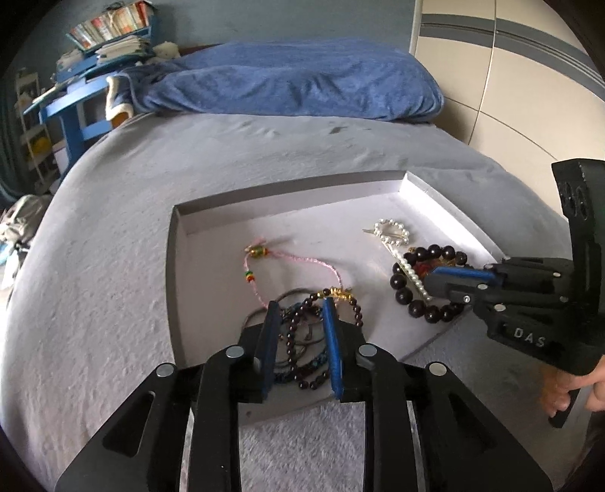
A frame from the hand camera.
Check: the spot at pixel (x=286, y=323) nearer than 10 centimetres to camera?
No.
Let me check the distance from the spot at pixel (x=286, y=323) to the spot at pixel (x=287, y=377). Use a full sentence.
The distance from the spot at pixel (x=286, y=323) to the spot at pixel (x=287, y=377) is 3.7 centimetres.
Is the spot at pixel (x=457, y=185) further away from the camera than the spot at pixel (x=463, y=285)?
Yes.
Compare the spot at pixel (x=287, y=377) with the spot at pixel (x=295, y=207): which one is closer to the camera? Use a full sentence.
The spot at pixel (x=287, y=377) and the spot at pixel (x=295, y=207) differ in depth, and the closer of them is the spot at pixel (x=287, y=377).
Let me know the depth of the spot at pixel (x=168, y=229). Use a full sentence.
Seen from the camera, the spot at pixel (x=168, y=229) lies at a depth of 16.3 centimetres.
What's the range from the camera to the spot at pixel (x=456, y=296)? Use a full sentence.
In camera coordinates, the spot at pixel (x=456, y=296) has a depth of 13.7 centimetres.
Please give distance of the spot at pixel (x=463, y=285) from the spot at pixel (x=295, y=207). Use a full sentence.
The actual distance between the spot at pixel (x=463, y=285) and the spot at pixel (x=295, y=207) is close to 18.0 centimetres.
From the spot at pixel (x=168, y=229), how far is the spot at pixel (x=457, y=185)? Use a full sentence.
The spot at pixel (x=457, y=185) lies at a distance from the spot at pixel (x=168, y=229) of about 48.5 centimetres.
